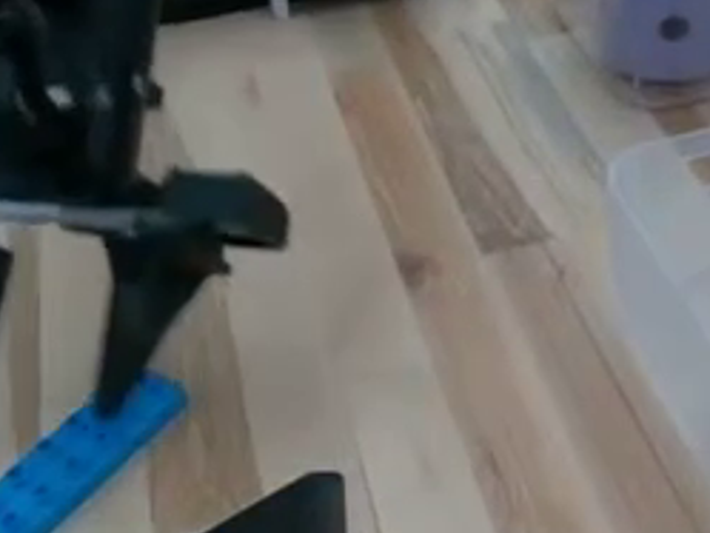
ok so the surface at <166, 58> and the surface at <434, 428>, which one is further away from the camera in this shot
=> the surface at <166, 58>
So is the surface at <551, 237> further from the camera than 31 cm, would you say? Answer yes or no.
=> yes
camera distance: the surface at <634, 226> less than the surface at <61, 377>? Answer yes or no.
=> yes
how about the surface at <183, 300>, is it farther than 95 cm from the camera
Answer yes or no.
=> no
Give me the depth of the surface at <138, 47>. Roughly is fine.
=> 39 cm
